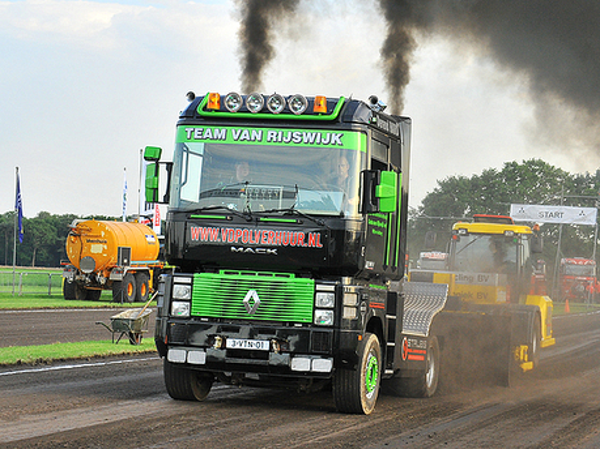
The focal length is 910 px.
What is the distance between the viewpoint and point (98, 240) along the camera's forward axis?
120ft

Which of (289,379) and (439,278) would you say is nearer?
(289,379)

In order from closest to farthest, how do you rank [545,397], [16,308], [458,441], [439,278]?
1. [458,441]
2. [545,397]
3. [439,278]
4. [16,308]

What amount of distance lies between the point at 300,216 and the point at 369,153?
1123mm

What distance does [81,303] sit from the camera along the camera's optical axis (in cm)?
3566

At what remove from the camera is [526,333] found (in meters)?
16.0

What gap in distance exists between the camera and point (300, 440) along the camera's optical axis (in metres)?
8.63

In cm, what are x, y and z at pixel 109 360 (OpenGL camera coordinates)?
(-338, -242, -1608)

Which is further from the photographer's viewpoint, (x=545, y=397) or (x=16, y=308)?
(x=16, y=308)

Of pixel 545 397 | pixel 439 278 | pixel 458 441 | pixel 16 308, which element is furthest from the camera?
pixel 16 308

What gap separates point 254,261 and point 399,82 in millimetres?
10366

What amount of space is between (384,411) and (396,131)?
349 centimetres

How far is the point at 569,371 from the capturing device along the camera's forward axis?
17.4m

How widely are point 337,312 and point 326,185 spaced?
140 cm

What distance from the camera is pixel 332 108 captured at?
1027cm

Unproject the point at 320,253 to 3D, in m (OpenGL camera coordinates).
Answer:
(0.23, -0.32, -9.91)

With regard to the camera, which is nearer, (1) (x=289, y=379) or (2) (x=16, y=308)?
(1) (x=289, y=379)

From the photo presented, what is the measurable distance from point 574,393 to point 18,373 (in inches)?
324

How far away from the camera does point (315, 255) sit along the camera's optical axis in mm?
9929

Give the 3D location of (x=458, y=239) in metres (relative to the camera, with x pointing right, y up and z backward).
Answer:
(3.63, -0.34, -20.85)

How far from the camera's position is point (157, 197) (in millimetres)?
10449

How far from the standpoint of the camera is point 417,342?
481 inches

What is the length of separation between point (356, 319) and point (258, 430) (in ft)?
5.67
